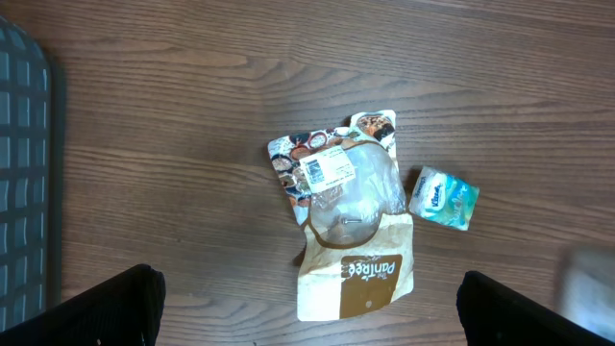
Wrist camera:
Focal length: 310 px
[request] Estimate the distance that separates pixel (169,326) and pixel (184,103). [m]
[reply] Estimated: 0.264 meters.
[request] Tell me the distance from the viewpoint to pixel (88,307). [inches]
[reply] Approximately 2.7 inches.
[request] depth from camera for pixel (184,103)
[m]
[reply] Looks like 0.355 meters.
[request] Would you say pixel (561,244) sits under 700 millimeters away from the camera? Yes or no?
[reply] Yes
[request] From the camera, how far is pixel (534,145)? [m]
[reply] Depth: 0.377 meters.
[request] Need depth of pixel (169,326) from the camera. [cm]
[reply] I'd estimate 37.0 centimeters.
